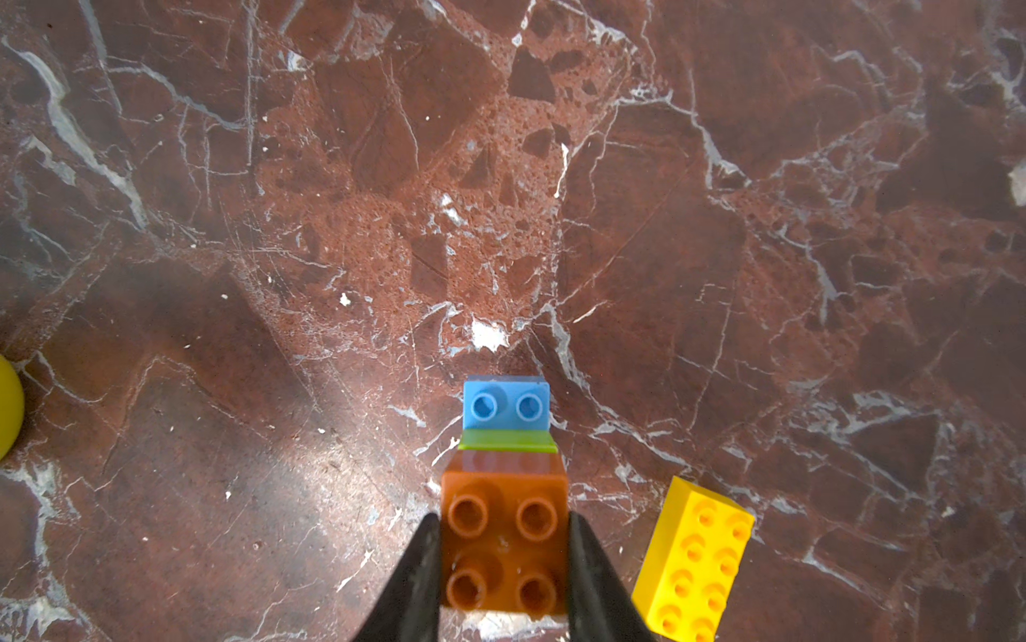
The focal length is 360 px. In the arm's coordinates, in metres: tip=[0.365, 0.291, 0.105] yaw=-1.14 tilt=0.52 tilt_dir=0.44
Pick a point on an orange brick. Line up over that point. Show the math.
Orange brick: at (503, 533)
Going straight down, the gripper lands at: (504, 529)
Error right in the image ≈ -0.001 m
Error up in the image ≈ 0.004 m
Image right, in the arm's axes = (cos(yaw), sin(yaw)) = (cos(-1.14), sin(-1.14)) = (0.418, -0.909)
Image up, in the arm's axes = (-sin(yaw), cos(yaw)) = (0.909, 0.418)
Move = error right × image right + error up × image up = -0.001 × (0.418, -0.909) + 0.004 × (0.909, 0.418) = (0.003, 0.003) m
New position = tip + move = (0.365, 0.291) + (0.003, 0.003) = (0.368, 0.294) m
Distance to move = √(0.003² + 0.003²) = 0.004 m
Already lined up (within 0.02 m)? 0.004 < 0.02, so yes
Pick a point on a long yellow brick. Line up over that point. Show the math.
Long yellow brick: at (693, 556)
Going straight down, the gripper lands at: (504, 529)
Error right in the image ≈ 0.088 m
Error up in the image ≈ -0.046 m
Image right, in the arm's axes = (cos(yaw), sin(yaw)) = (cos(-1.14), sin(-1.14)) = (0.418, -0.909)
Image up, in the arm's axes = (-sin(yaw), cos(yaw)) = (0.909, 0.418)
Move = error right × image right + error up × image up = 0.088 × (0.418, -0.909) + (-0.046) × (0.909, 0.418) = (-0.005, -0.099) m
New position = tip + move = (0.365, 0.291) + (-0.005, -0.099) = (0.360, 0.192) m
Distance to move = √((-0.005)² + (-0.099)²) = 0.099 m
Already lined up (within 0.02 m)? 0.099 ≥ 0.02, so no
